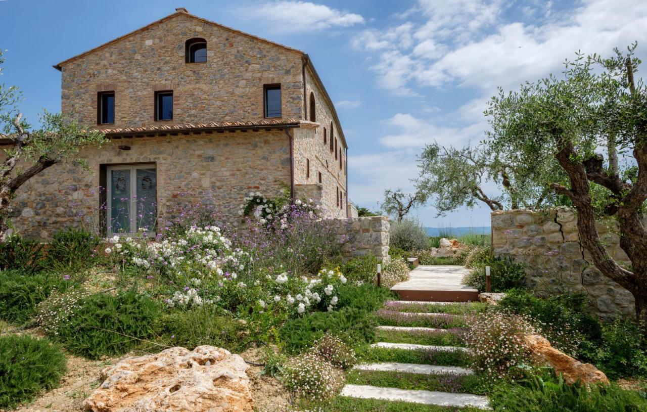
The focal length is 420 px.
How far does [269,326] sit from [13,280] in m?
4.38

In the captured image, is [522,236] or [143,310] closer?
[143,310]

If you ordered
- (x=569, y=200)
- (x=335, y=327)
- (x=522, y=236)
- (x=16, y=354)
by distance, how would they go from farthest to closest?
(x=569, y=200) → (x=522, y=236) → (x=335, y=327) → (x=16, y=354)

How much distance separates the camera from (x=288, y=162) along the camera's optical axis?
38.6 feet

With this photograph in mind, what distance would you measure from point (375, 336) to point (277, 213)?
6108mm

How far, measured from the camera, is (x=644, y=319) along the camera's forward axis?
5484mm

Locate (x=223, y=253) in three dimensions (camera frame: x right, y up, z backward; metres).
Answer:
(-1.79, -0.84, -7.43)

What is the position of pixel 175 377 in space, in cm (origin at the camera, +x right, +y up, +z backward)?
(-133, -154, -374)

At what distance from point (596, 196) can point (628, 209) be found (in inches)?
49.3

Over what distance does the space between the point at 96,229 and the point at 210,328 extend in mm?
7867

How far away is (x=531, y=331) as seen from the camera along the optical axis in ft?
15.7

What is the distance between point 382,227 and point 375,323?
426cm

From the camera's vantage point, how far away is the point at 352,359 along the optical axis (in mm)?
4809

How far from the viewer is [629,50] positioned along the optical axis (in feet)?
17.3

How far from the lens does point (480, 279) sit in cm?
834

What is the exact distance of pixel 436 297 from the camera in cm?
773

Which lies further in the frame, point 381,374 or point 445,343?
point 445,343

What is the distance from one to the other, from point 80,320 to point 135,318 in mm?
653

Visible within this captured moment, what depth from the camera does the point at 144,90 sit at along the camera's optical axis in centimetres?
1509

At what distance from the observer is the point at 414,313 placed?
21.4 feet

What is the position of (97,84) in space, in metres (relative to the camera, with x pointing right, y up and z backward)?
(-8.29, 4.48, -15.29)

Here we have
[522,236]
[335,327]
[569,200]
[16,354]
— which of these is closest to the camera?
[16,354]

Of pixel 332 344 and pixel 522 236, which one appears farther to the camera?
pixel 522 236
